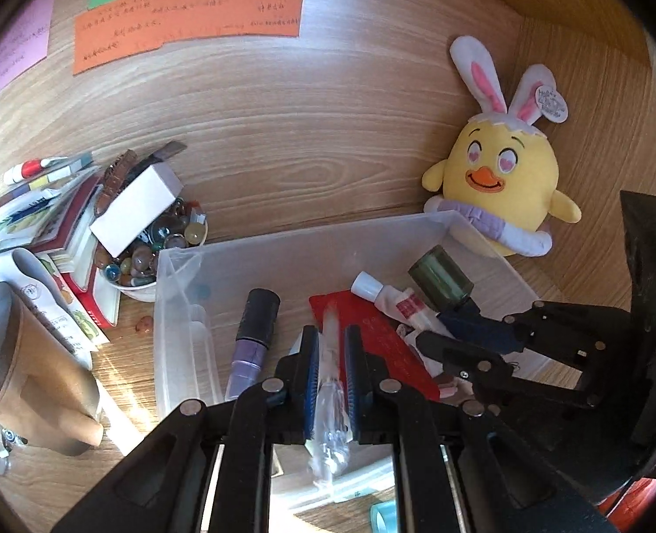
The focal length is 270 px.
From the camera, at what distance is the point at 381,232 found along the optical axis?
0.708 feet

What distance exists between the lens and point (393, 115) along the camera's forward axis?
271 millimetres

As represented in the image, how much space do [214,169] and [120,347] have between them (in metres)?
0.191

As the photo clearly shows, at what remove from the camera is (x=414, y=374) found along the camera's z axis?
0.165 m

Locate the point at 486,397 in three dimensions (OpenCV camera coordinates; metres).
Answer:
(0.073, 0.060, 0.097)

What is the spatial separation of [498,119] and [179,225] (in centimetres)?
35.2

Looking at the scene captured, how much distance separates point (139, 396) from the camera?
154 mm

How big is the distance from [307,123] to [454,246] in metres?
0.192

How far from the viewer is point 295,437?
63 millimetres

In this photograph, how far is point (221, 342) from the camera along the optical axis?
0.199m

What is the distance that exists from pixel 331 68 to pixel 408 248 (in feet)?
0.631

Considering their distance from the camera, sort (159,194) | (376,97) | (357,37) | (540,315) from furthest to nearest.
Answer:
1. (376,97)
2. (357,37)
3. (159,194)
4. (540,315)

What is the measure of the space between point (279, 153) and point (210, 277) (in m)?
0.147

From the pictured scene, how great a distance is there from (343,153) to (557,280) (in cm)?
35.0

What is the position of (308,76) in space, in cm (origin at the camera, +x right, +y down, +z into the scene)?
(-2.0, -18.0, 20.9)

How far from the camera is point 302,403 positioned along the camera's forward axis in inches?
2.85

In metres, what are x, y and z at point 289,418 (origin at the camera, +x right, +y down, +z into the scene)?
(-0.011, 0.044, 0.068)

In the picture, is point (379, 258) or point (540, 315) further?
point (379, 258)

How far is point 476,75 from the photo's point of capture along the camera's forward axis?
224 mm

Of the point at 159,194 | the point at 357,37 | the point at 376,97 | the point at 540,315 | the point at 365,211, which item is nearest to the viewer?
the point at 540,315

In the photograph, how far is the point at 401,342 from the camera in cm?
18.9

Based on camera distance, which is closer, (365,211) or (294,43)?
(294,43)

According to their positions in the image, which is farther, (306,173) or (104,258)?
(306,173)
